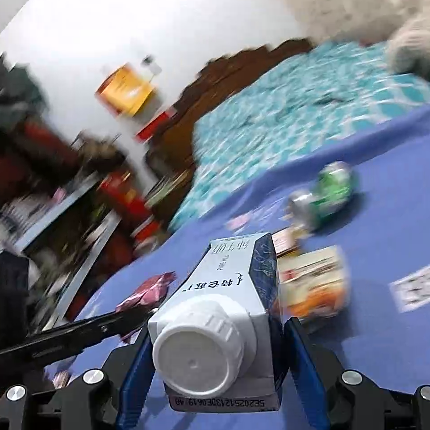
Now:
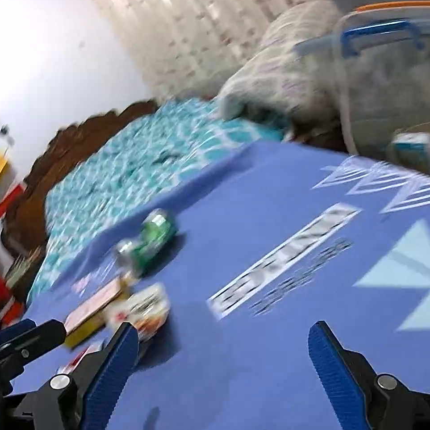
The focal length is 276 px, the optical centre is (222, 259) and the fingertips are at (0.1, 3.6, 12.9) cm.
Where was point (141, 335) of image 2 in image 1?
[319, 312]
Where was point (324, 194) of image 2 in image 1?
out of view
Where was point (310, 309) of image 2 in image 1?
out of view
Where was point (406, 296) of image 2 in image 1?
out of view
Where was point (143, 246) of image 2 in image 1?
[323, 201]
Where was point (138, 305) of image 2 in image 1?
[312, 266]
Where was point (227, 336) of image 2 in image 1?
[413, 335]
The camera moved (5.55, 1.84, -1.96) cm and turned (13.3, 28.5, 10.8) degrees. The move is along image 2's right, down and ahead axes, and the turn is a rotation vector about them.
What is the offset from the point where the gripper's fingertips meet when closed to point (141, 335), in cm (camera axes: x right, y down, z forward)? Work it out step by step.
In image 1: (319, 312)
Lens distortion: too large to triangulate
Depth ≈ 22.9 cm
Right of the camera ≈ -7.1 cm
Down from the camera ≈ 6.6 cm
Offset = (right, down, depth) − fingertips = (-7.1, 6.6, 22.9) − (0.1, 3.6, 12.9) = (-7.2, 3.0, 10.0) cm
Would closing now pinch that exact spot? no
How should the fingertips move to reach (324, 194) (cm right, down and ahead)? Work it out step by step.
In image 1: out of view, so can't triangulate
Depth ≈ 30.9 cm
Right of the camera ≈ 12.3 cm
Down from the camera ≈ -7.8 cm
Offset = (right, down, depth) − fingertips = (12.3, -7.8, 30.9) − (0.1, 3.6, 12.9) = (12.2, -11.4, 18.0) cm
Would closing now pinch that exact spot? no
